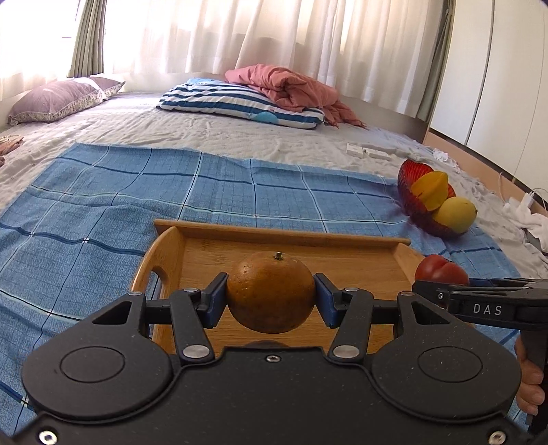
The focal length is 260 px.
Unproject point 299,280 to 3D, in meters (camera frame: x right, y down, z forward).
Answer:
(0.013, 0.032, 0.125)

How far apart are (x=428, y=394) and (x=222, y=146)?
65.7 cm

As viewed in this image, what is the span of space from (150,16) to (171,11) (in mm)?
128

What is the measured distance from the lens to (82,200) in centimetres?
31.2

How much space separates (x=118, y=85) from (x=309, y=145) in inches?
45.85

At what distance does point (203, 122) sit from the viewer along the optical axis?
81.4 cm

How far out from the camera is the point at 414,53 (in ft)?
4.255

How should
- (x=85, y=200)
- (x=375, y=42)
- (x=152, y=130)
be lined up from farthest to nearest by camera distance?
1. (x=375, y=42)
2. (x=152, y=130)
3. (x=85, y=200)

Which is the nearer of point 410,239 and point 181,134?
point 410,239

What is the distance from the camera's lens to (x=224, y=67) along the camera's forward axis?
4.177ft

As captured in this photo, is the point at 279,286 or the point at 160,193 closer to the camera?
the point at 279,286

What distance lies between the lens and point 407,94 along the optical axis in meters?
1.450

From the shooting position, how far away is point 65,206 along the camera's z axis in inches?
11.36

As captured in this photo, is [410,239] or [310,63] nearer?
[410,239]

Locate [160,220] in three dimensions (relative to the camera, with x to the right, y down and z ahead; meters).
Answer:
(-0.136, 0.006, 0.288)

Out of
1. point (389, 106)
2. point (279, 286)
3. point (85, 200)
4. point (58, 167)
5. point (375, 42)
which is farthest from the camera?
point (389, 106)

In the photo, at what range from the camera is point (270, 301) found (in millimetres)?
118

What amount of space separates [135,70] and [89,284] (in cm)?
149.5

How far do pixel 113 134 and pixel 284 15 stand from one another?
3.932 ft

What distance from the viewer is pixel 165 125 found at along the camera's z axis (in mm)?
738

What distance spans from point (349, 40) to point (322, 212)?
1.414 metres

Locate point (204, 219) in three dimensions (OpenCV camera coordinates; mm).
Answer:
(-94, 6, 342)

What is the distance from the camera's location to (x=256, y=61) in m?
1.293
